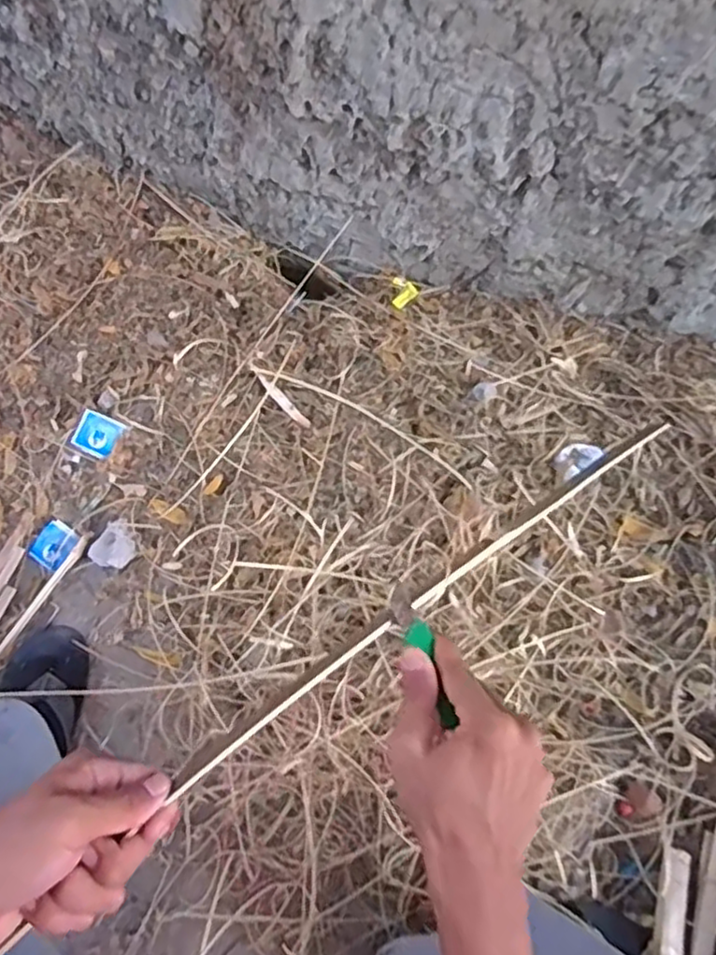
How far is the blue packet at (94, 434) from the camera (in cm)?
94.7
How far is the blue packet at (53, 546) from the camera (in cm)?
90.6
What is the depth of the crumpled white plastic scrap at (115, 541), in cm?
89.2
